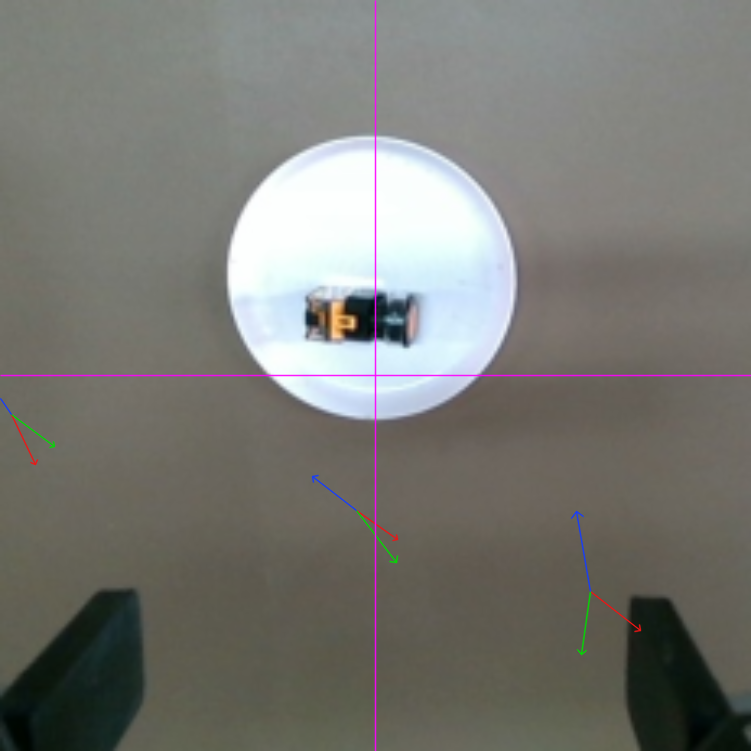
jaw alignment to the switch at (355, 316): Left: 43 millimetres, up: 17 millimetres
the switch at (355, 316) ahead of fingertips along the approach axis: 359 millimetres
